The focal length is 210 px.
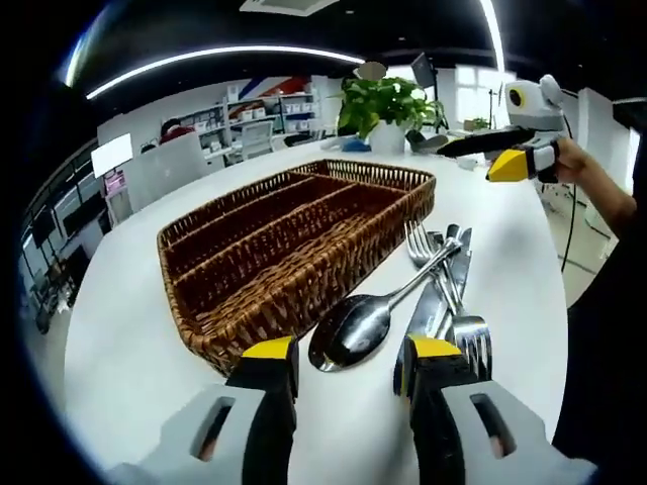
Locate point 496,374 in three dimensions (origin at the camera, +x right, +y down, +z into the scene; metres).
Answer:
(0.105, 0.086, 0.099)

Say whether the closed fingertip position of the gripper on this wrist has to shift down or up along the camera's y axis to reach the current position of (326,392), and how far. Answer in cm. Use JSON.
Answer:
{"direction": "down", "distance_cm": 4.1}

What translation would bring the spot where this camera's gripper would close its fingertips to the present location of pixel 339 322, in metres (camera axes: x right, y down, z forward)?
(-0.001, 0.002, 0.021)

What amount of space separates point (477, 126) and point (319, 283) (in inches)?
160.32

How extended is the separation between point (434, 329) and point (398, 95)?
2.189 ft

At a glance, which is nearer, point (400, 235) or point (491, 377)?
point (491, 377)

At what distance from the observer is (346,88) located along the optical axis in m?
0.578

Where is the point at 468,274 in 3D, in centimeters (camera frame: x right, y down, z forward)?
(12.1, 2.5, 18.2)

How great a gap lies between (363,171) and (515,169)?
0.275 m

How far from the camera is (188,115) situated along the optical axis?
2623 mm

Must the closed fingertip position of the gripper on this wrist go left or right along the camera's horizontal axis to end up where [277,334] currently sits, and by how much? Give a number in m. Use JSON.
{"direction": "left", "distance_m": 0.041}

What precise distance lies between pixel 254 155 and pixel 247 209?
2.454 meters

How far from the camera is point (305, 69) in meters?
3.563

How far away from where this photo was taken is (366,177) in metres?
0.372

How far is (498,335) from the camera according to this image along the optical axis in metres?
0.123

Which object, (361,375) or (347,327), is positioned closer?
(361,375)

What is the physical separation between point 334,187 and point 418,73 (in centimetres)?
218.1

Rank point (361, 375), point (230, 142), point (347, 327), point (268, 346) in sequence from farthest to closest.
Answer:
point (230, 142) > point (347, 327) > point (361, 375) > point (268, 346)

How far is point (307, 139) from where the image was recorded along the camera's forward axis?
169.1 cm

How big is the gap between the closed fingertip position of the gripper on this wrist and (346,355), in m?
0.020

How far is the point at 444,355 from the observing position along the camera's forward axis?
0.280 feet

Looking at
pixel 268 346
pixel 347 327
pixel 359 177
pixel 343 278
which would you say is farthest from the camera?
pixel 359 177

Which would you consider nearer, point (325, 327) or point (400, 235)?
point (325, 327)

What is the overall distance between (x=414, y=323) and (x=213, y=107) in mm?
4722

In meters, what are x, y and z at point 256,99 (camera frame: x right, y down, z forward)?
(-1.846, -3.135, 3.402)

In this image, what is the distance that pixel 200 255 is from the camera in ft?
0.711

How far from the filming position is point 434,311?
0.503 feet
